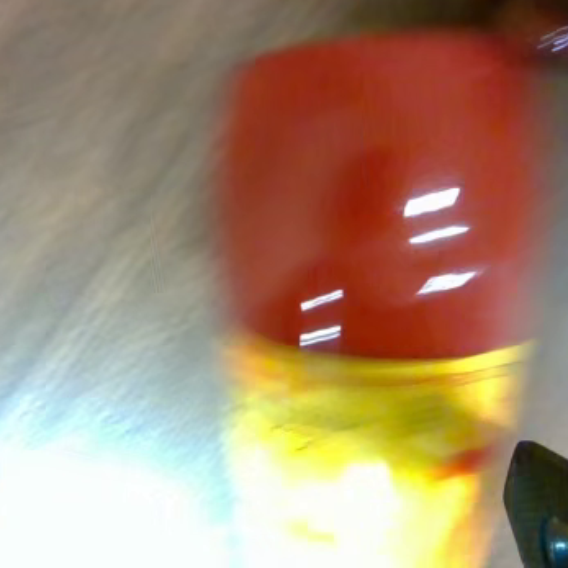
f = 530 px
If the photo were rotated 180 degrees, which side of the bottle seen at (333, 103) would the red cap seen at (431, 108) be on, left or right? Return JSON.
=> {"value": "left"}
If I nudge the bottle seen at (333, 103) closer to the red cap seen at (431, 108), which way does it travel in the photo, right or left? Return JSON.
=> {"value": "right"}
